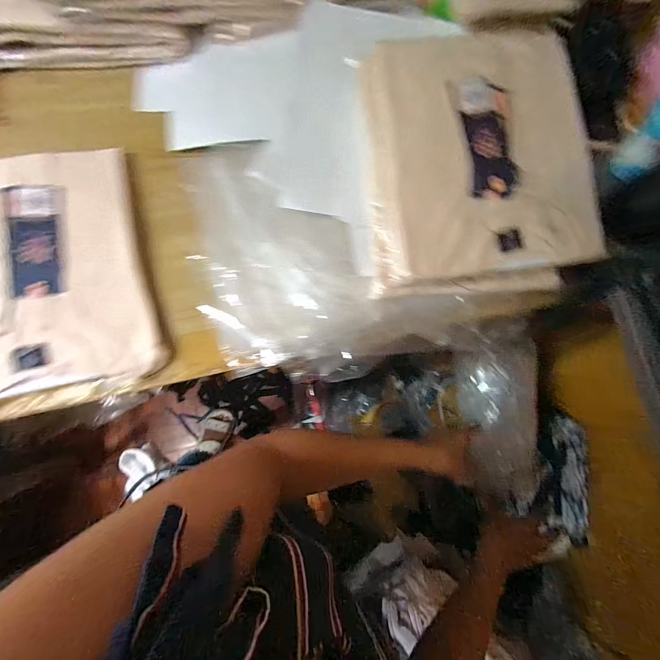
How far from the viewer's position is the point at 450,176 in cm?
31.9

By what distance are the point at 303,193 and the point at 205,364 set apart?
8.91 inches

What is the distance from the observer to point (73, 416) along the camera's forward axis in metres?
1.015

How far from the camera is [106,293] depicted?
33.4cm

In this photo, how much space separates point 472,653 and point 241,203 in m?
0.574

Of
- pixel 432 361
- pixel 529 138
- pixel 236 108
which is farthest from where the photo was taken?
pixel 432 361

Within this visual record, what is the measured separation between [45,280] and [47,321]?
0.042 m

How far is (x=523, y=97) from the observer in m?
0.325

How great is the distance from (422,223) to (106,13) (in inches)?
16.07

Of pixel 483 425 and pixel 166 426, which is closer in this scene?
pixel 483 425

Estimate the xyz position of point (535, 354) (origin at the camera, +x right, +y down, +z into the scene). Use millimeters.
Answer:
(398, 48, 616)

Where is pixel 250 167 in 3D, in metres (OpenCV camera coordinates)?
(-0.093, -0.190, 0.372)

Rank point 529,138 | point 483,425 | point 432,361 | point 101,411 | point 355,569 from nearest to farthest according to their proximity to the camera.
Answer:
point 529,138 < point 355,569 < point 483,425 < point 432,361 < point 101,411

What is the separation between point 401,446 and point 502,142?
0.553 m

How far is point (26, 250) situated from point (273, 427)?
97.7 centimetres

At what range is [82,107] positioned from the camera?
0.392 metres

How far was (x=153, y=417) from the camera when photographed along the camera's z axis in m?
1.117

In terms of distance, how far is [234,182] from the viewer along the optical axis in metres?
0.365

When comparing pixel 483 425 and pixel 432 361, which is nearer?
pixel 483 425

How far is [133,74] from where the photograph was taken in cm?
39.1

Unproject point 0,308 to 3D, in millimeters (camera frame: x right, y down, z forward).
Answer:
(-327, -22, 316)

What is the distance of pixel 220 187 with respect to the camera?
0.361 meters

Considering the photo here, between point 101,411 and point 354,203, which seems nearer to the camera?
point 354,203
